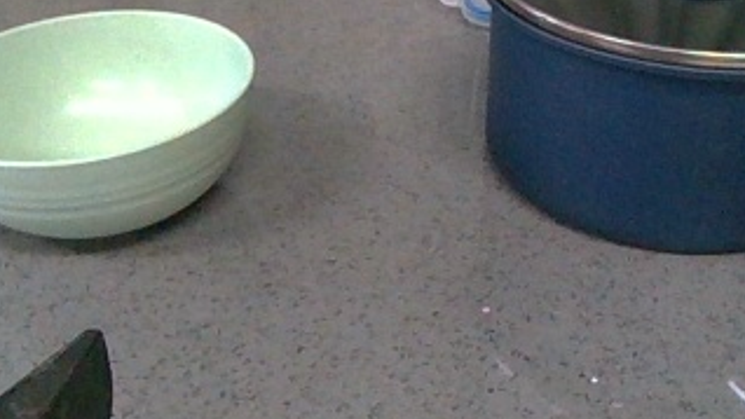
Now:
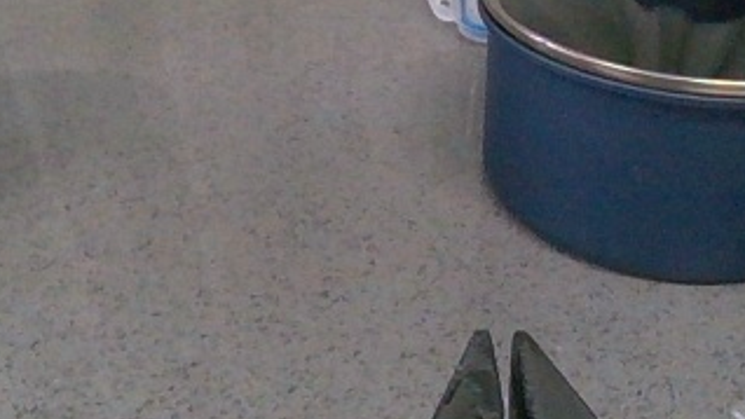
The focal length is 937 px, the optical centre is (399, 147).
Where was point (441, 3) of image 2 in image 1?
out of view
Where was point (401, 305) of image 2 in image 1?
[406, 272]
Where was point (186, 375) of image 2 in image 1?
[198, 336]
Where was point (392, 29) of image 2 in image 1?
[397, 14]
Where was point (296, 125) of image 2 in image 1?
[303, 104]
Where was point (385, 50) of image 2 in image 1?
[390, 34]
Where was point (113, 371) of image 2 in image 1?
[128, 331]
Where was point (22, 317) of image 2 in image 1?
[39, 281]
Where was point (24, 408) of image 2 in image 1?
hidden
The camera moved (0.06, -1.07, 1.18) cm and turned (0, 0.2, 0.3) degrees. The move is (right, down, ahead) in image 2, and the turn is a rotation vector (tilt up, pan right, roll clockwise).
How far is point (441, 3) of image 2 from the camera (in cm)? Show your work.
In image 1: out of view, so can't triangulate
Depth ≈ 58.1 cm
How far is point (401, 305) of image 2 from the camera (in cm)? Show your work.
In image 1: (406, 272)
Lens distortion: small
Without the rotation = (406, 272) rotated by (0, -0.2, -0.3) degrees = (403, 272)
Parallax in y = 272 - 305 = -33 px
Pixels from centre = 272 - 147 = 125 px
Depth = (focal length × move down - pixels from centre × move ahead) / parallax = (937 × (-1.07) - 125 × 1.18) / (-33) = (-1002.59 - 147.5) / (-33) = -1150.09 / (-33) = 34.9 cm
